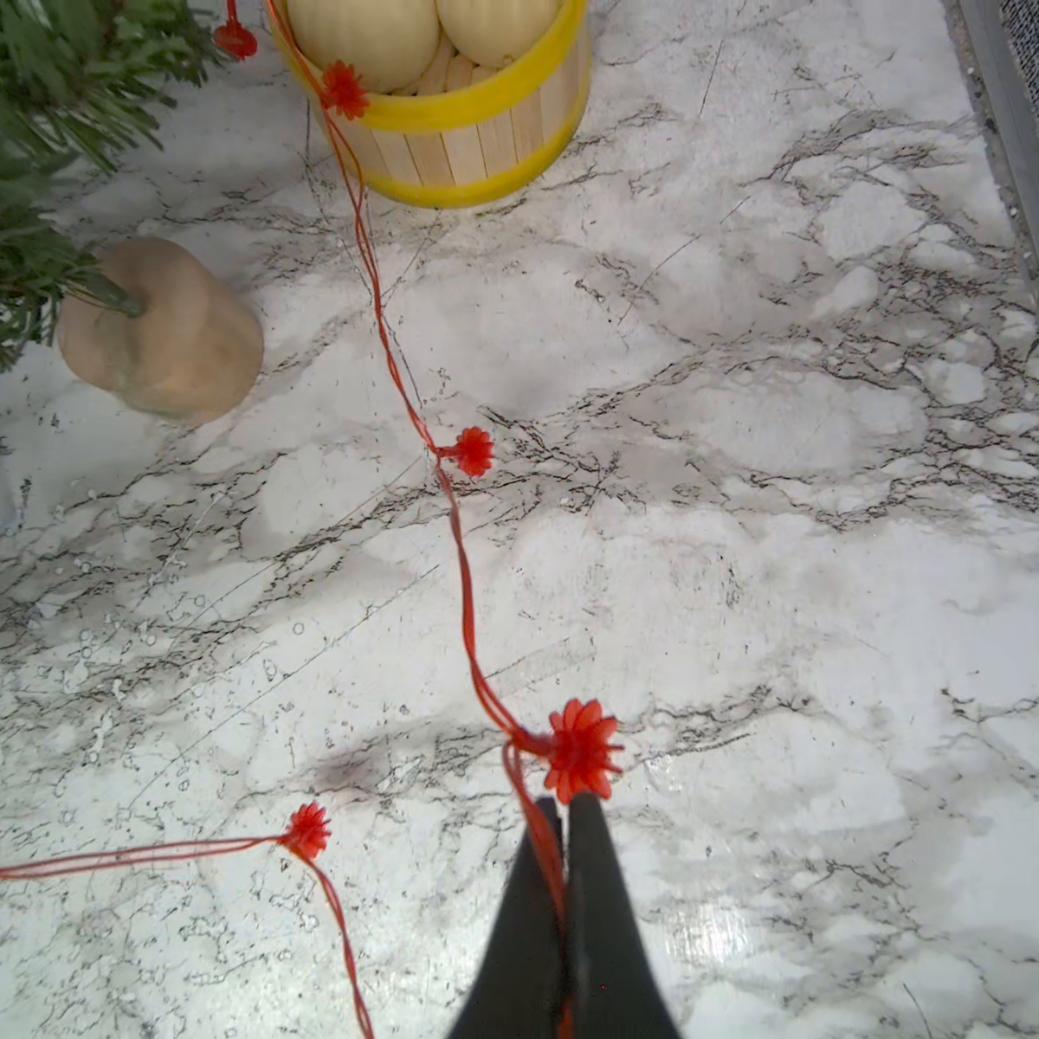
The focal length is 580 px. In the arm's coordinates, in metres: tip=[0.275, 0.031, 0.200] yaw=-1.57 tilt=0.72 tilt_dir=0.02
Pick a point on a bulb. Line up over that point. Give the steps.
Bulb: at (584, 745)
Where the gripper would land: (576, 724)
Offset right in the picture ≈ 0.003 m
Offset up in the picture ≈ 0.013 m (measured in the arm's xy plane; from this camera angle, the point appears below the landing spot)
Picture right, in the arm's axes = (cos(yaw), sin(yaw)) = (cos(-1.57), sin(-1.57)) = (0.001, -1.000)
Picture up, in the arm's axes = (-sin(yaw), cos(yaw)) = (1.000, 0.001)
Move = offset right · picture right + offset up · picture up = 0.003 · (0.001, -1.000) + 0.013 · (1.000, 0.001) = (0.013, -0.003) m
Goal = tip + move = (0.275, 0.031) + (0.013, -0.003) = (0.288, 0.028) m
Distance to move = √(0.013² + (-0.003)²) = 0.013 m
Already lined up (within 0.02 m)? 0.013 < 0.02, so yes
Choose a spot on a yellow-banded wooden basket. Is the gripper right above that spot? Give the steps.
Yellow-banded wooden basket: at (466, 134)
Where the gripper would land: (576, 724)
Offset right in the picture ≈ -0.053 m
Offset up in the picture ≈ 0.261 m
Picture right, in the arm's axes = (cos(yaw), sin(yaw)) = (cos(-1.57), sin(-1.57)) = (0.001, -1.000)
Picture up, in the arm's axes = (-sin(yaw), cos(yaw)) = (1.000, 0.001)
Move = offset right · picture right + offset up · picture up = -0.053 · (0.001, -1.000) + 0.261 · (1.000, 0.001) = (0.261, 0.053) m
Goal = tip + move = (0.275, 0.031) + (0.261, 0.053) = (0.536, 0.084) m
Distance to move = √(0.261² + 0.053²) = 0.266 m
Lined up (within 0.02 m)? 0.266 ≥ 0.02, so no
